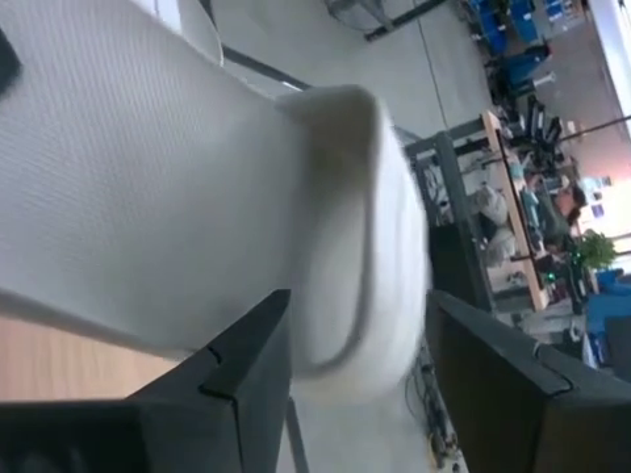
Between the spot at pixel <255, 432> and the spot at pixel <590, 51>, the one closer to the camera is the spot at pixel <255, 432>.
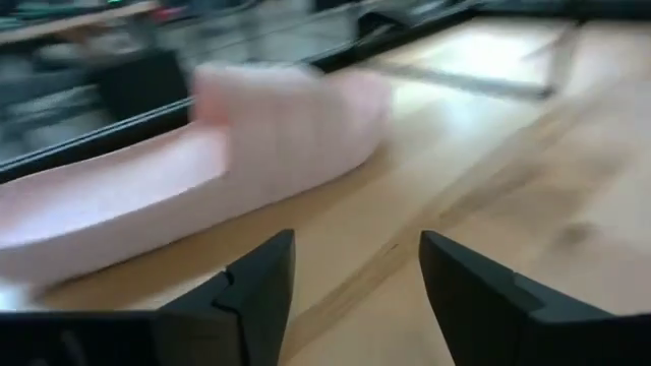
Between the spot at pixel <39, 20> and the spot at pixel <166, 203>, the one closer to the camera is the spot at pixel <166, 203>.
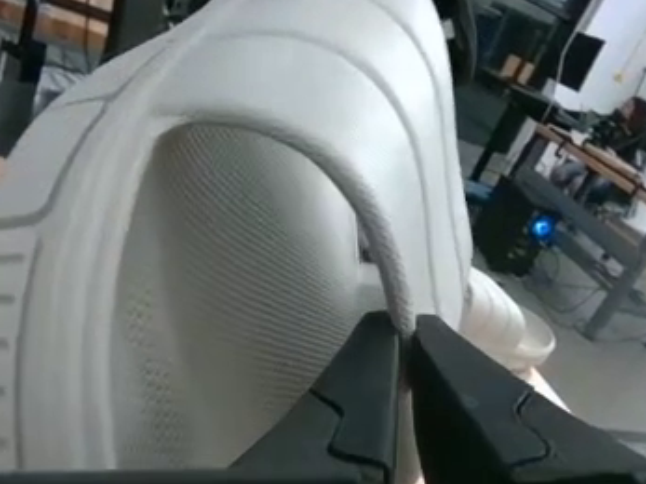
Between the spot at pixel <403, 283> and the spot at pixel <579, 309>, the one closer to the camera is the spot at pixel <403, 283>.
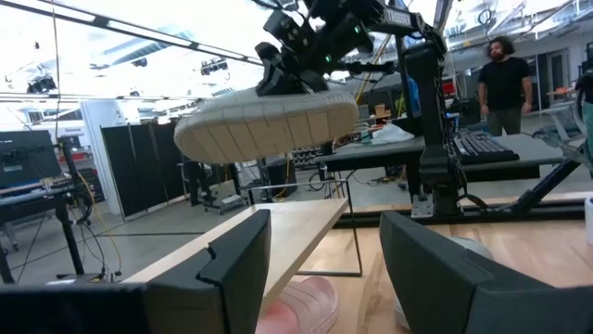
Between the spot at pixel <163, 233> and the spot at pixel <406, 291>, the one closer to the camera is the spot at pixel <406, 291>.
